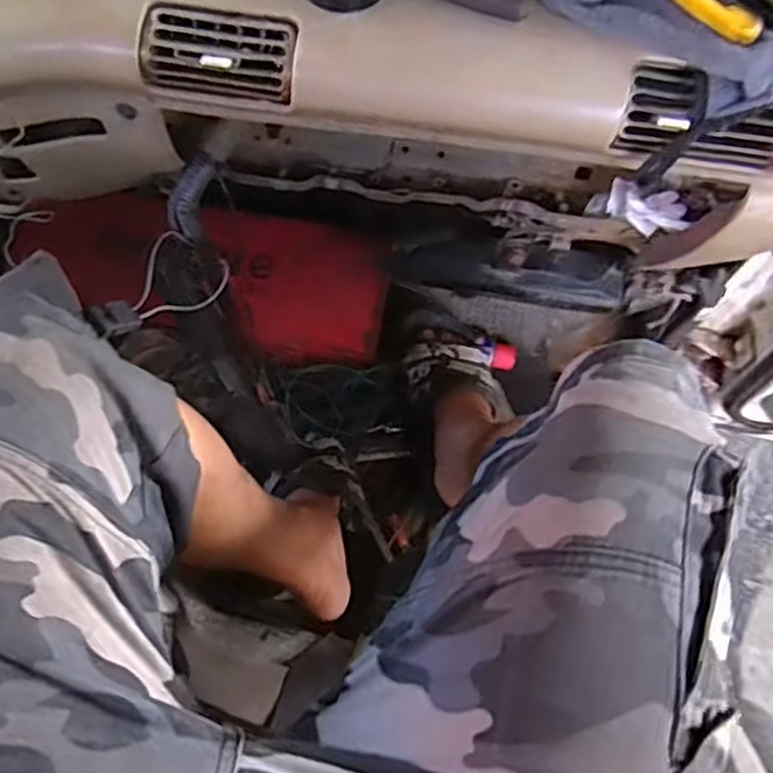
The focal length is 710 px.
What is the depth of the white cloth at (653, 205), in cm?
61.3
